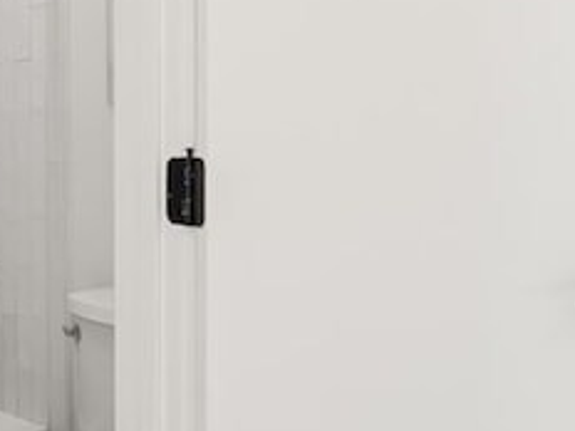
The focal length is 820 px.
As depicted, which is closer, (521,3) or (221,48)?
(221,48)

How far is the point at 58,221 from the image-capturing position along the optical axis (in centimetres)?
214

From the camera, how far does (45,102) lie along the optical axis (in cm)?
214

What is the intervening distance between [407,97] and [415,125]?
0.04m

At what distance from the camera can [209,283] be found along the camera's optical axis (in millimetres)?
913

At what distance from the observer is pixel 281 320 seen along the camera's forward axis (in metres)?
0.97

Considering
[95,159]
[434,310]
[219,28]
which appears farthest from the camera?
[95,159]

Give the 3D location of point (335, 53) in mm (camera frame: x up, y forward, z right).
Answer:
(197, 998, 56)

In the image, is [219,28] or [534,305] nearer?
[219,28]

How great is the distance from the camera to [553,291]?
121cm

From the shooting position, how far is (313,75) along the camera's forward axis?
3.22ft

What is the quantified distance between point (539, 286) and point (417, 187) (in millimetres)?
254

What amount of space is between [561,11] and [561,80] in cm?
10

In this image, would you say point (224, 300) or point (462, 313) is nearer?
point (224, 300)

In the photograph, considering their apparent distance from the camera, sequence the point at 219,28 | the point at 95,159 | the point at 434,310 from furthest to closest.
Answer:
the point at 95,159 > the point at 434,310 > the point at 219,28

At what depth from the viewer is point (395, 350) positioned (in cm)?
107

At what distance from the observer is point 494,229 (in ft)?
3.74

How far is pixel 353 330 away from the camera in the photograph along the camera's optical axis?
103cm

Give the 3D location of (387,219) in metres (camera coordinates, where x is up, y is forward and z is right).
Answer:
(0.00, 1.05, 0.12)

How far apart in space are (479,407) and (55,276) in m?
1.33

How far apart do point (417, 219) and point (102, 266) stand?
3.87 feet

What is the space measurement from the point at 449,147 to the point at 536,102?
17 centimetres

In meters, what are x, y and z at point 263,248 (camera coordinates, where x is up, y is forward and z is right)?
(-0.04, 0.95, -0.03)
